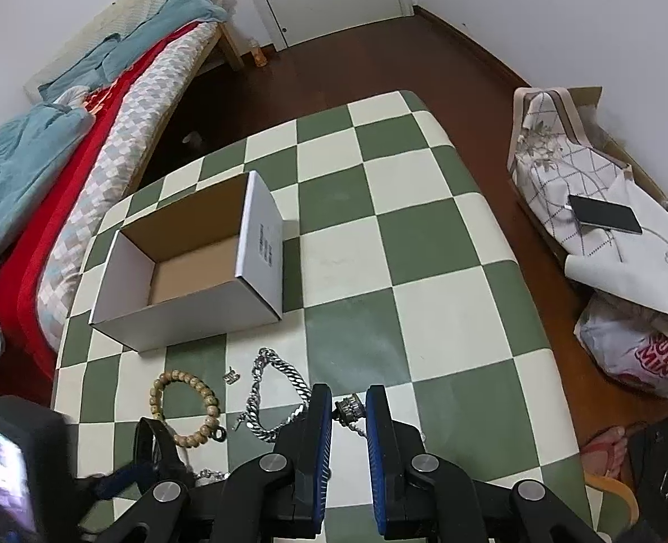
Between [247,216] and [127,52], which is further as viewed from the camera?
[127,52]

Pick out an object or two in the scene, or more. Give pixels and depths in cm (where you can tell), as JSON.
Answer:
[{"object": "phone", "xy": [606, 215], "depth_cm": 48.7}, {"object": "silver chain", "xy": [274, 397]}, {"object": "box", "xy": [193, 267], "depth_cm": 35.4}, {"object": "bead bracelet", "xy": [185, 403]}, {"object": "table", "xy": [435, 262], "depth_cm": 27.4}]

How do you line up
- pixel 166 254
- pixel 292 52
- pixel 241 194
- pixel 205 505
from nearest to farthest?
1. pixel 205 505
2. pixel 241 194
3. pixel 166 254
4. pixel 292 52

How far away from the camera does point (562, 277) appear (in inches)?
25.97

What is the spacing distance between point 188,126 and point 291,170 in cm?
160.2

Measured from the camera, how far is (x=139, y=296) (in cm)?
34.1

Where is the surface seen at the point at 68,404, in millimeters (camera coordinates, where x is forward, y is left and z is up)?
(316, 336, -154)

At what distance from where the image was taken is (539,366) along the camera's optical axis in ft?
0.669

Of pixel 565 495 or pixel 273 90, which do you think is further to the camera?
pixel 273 90

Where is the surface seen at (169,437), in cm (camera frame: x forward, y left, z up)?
(23.2, 13.4, -12.9)

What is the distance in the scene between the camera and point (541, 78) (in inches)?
33.62

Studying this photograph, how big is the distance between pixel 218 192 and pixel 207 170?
6.55 inches

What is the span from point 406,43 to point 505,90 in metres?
0.708

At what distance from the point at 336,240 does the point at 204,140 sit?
1.443 meters

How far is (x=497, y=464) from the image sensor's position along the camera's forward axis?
0.587 feet

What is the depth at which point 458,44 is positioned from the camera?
1.399 metres

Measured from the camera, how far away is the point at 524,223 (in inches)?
30.21

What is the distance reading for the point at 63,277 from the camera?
46.6cm
